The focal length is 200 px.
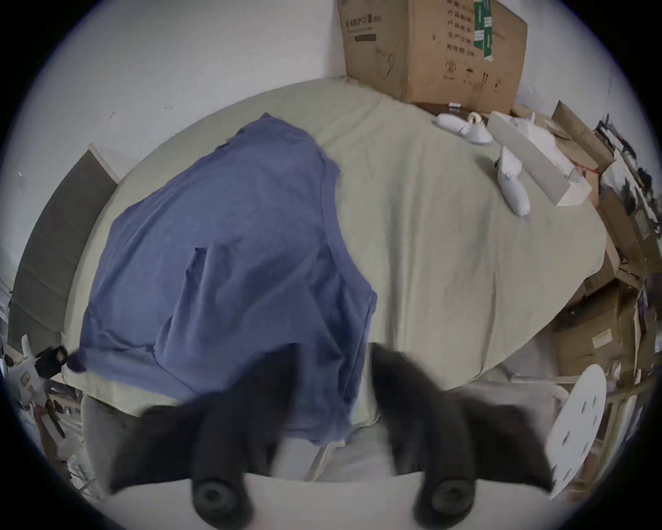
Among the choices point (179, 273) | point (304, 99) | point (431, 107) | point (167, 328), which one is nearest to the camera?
point (167, 328)

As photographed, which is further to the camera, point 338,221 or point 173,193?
point 173,193

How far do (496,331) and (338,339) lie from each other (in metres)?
0.165

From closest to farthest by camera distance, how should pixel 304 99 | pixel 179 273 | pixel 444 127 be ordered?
pixel 179 273, pixel 444 127, pixel 304 99

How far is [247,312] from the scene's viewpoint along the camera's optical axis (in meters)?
0.166

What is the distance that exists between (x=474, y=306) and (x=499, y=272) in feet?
0.203

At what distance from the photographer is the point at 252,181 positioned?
279mm

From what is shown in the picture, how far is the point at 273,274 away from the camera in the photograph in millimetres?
192

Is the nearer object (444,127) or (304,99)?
(444,127)

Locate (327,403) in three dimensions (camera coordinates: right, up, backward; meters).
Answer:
(-0.003, -0.110, -0.131)

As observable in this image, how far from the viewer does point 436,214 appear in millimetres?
215

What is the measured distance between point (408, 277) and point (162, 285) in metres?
0.322

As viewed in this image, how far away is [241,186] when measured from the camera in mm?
279

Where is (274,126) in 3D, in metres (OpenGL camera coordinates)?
(-0.128, 0.313, -0.358)

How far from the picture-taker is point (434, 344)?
0.153 m

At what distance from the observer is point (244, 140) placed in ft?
1.142

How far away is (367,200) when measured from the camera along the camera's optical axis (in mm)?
236

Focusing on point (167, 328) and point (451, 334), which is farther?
point (167, 328)

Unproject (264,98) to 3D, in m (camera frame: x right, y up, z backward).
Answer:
(-0.278, 0.699, -0.592)

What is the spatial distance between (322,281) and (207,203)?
248mm

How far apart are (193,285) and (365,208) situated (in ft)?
0.745

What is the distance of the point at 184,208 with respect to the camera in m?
0.287

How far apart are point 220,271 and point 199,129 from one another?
0.788 meters
